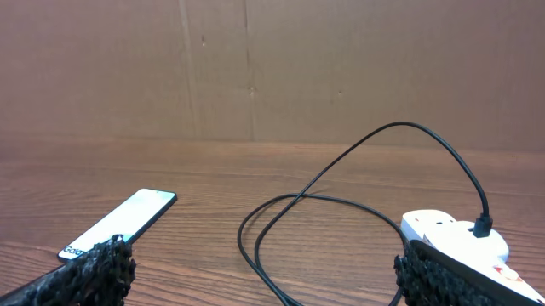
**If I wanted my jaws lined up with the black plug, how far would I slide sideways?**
Should be 204mm right.

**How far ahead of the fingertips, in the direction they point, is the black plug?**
I'd say 140mm.

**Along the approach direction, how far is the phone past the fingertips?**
Around 244mm forward.

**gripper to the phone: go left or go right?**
Left, judging by the image.

